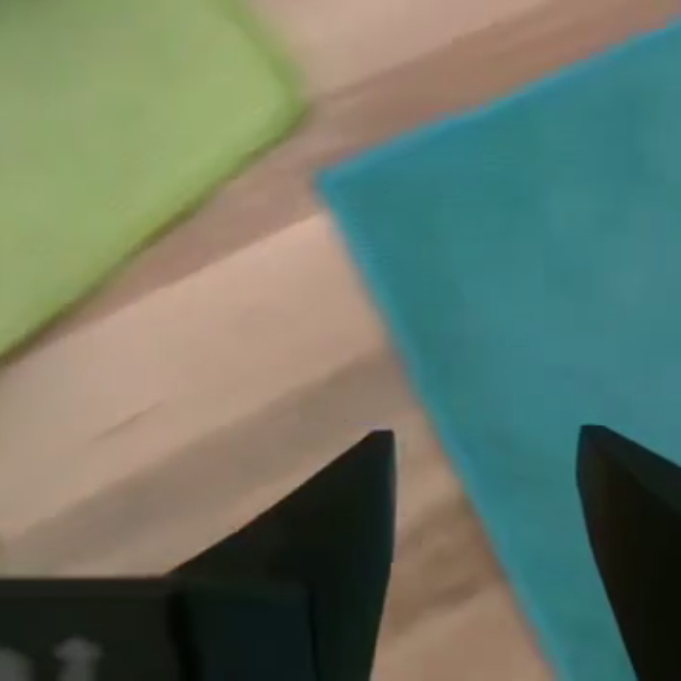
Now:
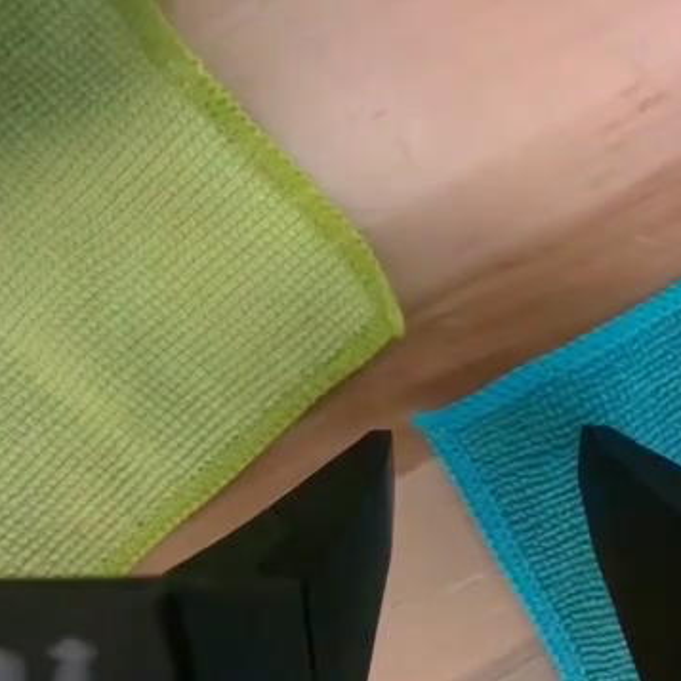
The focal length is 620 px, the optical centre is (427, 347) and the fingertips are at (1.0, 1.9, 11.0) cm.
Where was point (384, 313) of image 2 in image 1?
[291, 96]
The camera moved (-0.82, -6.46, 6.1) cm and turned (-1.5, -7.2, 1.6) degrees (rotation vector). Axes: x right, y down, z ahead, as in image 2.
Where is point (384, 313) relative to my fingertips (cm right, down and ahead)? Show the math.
In image 1: (291, 96)
Lens distortion: small
Corrected for the turn = (291, 96) rotated by (1.5, 7.2, -1.6) degrees = (363, 85)
Parallax in y = 85 - 313 = -228 px
Pixels from centre = 85 - 347 = -262 px
Depth = (focal length * move down - pixels from centre * move ahead) / parallax = (620 * (-6.46) - (-262) * 6.1) / (-228) = (-4005.2 - (-1598.2)) / (-228) = -2407 / (-228) = 10.6 cm
Right of the camera = (x - centre x) * depth / focal length = (384 - 427) * 10.6 / 620 = -0.7 cm
Down from the camera = (y - centre y) * depth / focal length = (313 - 347) * 10.6 / 620 = -0.6 cm
From the fingertips = (right, down, depth) - fingertips = (-0.7, -0.6, 10.6) - (1.0, 1.9, 11.0) = (-1.7, -2.5, -0.4) cm
Between the fingers? no
